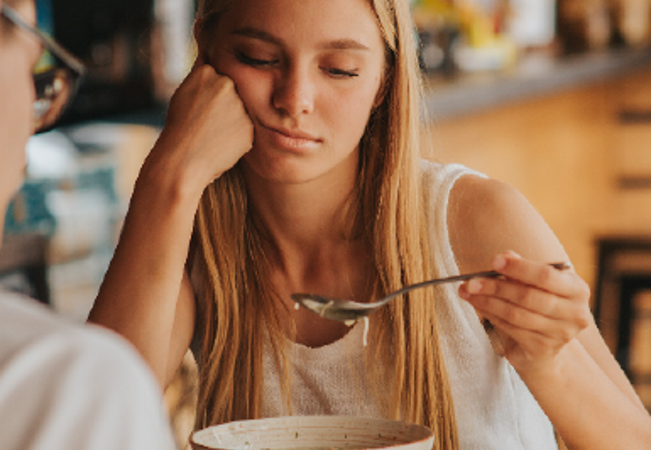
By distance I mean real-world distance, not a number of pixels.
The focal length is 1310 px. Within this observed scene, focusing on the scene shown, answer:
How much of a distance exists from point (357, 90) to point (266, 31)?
0.13 m

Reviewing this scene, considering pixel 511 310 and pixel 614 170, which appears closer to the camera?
pixel 511 310

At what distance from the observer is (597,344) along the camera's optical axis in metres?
1.62

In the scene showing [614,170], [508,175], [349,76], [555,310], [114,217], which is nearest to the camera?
[555,310]

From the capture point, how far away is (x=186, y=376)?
284cm

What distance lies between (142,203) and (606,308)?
3.61m

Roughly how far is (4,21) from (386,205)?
101cm

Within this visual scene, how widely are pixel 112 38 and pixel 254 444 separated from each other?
2.53 m

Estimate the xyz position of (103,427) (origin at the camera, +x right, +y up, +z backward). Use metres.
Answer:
(-0.11, -0.10, -0.64)

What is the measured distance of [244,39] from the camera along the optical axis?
164cm

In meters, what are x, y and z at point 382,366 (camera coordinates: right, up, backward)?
(0.07, -0.18, -1.67)

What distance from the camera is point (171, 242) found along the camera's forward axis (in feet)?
5.18

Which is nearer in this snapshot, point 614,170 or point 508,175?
point 508,175

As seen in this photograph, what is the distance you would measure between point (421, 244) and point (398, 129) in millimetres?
158

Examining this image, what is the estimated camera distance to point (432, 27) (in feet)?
15.2

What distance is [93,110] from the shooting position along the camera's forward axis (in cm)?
342

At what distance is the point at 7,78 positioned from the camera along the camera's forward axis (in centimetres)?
77

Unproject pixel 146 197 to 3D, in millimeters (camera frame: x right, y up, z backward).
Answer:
(-221, 34, -1623)

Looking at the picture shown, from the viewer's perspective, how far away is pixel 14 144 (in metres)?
0.78

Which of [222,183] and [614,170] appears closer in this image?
[222,183]

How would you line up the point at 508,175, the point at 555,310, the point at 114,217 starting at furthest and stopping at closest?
the point at 508,175, the point at 114,217, the point at 555,310

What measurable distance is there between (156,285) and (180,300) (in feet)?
0.65

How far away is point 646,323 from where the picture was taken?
605 centimetres
